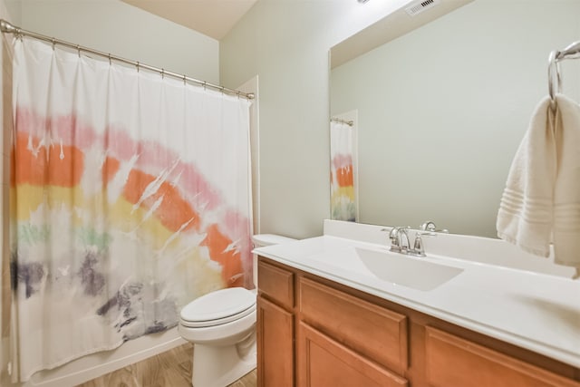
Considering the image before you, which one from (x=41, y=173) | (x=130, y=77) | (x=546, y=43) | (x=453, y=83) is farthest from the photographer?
(x=130, y=77)

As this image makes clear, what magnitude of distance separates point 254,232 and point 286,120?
100 centimetres

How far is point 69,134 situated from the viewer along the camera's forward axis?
1395 mm

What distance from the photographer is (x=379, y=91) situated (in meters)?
1.22

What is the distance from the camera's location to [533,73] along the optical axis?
81 centimetres

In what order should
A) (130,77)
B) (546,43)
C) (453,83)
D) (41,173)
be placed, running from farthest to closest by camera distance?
(130,77)
(41,173)
(453,83)
(546,43)

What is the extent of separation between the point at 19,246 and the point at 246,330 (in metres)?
1.28

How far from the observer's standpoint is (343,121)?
137cm

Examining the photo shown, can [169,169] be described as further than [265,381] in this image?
Yes

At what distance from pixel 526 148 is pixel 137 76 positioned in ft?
6.61

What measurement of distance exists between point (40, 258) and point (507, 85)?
2306 mm

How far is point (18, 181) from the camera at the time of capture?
1.24 metres

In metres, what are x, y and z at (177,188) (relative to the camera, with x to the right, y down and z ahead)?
(-0.83, -0.03, 1.75)

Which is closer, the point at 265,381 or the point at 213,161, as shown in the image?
the point at 265,381

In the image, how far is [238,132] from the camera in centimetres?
202

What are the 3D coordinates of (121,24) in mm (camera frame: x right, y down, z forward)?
(-1355, -1359, 1929)

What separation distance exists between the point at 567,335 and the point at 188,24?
293cm

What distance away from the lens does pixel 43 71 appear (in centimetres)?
132

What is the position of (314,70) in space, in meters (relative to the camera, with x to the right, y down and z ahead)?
(0.15, -0.78, 1.51)

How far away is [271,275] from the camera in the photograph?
108 cm

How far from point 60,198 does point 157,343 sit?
1.16 meters

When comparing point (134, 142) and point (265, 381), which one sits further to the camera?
point (134, 142)

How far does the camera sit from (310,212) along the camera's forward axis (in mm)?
1560
